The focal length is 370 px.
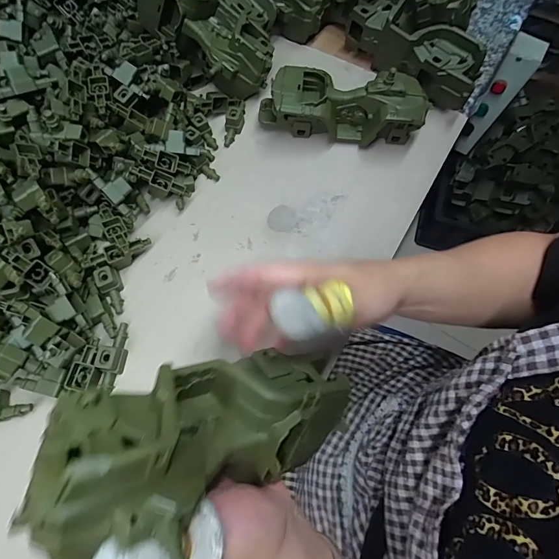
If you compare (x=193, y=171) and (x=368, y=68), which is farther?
(x=368, y=68)

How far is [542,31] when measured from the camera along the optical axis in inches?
51.17

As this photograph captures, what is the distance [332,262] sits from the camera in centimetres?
28.9

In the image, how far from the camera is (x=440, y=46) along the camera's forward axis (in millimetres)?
425

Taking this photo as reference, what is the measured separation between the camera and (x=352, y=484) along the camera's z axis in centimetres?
42.7

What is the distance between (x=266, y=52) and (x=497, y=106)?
73.0 centimetres

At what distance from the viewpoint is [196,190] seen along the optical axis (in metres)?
0.417

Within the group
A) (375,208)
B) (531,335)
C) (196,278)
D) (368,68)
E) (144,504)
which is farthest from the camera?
(368,68)

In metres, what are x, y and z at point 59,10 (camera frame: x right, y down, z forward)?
(-0.273, -0.335, 0.408)

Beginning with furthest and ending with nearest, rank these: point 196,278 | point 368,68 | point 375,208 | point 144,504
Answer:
point 368,68 → point 375,208 → point 196,278 → point 144,504

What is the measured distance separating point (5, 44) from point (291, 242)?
0.377 m

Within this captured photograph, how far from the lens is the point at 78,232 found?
0.367 m

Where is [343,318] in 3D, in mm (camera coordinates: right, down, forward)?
(41, 23, 251)

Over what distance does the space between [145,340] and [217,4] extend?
393mm

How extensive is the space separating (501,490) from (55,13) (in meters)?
0.624

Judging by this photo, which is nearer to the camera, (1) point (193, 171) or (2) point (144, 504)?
(2) point (144, 504)

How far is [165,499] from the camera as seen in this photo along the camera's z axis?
0.176m

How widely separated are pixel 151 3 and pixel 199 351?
1.310ft

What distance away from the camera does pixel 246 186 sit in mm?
420

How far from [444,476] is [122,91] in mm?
457

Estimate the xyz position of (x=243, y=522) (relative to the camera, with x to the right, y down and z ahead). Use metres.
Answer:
(-0.020, 0.126, 0.211)

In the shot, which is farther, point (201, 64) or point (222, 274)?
point (201, 64)

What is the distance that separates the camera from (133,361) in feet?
1.153
